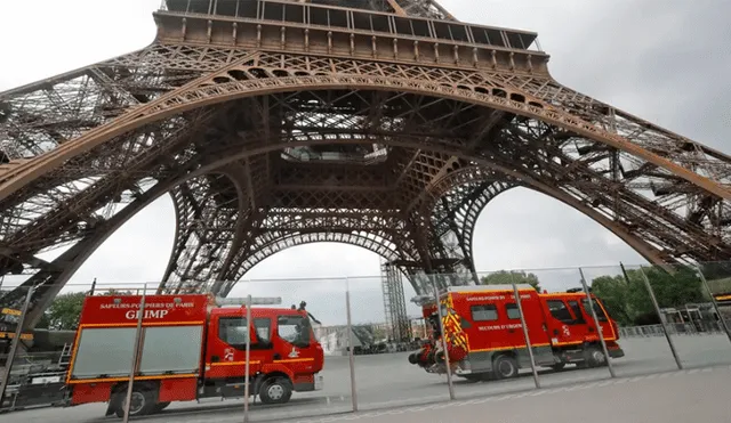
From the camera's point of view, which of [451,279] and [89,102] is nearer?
[451,279]

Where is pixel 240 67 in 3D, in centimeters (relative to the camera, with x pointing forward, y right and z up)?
(1399, -455, 524)

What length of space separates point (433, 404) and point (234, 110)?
49.0 ft

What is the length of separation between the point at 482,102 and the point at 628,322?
9.22 m

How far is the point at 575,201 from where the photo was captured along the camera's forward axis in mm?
17469

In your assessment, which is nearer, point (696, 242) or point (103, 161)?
point (103, 161)

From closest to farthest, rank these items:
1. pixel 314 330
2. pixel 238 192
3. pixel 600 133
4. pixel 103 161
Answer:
pixel 314 330 < pixel 103 161 < pixel 600 133 < pixel 238 192

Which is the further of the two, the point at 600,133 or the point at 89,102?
the point at 600,133

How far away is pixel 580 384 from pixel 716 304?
442cm

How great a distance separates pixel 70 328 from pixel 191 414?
2.74 meters

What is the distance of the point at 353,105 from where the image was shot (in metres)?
20.5

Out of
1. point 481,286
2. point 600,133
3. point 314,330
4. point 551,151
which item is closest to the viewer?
point 314,330

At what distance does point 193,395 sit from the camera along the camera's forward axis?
7285 mm

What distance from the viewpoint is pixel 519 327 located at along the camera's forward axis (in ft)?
30.5

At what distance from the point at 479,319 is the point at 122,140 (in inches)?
457

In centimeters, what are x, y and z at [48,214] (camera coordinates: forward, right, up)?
(1189, -980, -11)

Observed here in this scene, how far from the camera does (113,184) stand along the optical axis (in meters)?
12.8

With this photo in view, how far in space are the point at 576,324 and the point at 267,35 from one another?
15451 mm

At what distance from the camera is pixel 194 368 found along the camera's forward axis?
7398 mm

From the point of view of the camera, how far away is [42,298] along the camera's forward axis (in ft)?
21.1

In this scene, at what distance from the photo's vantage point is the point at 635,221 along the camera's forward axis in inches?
655

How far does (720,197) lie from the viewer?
13.3 metres

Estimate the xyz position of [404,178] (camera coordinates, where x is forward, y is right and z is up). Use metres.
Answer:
(29.75, 3.05, 2.56)
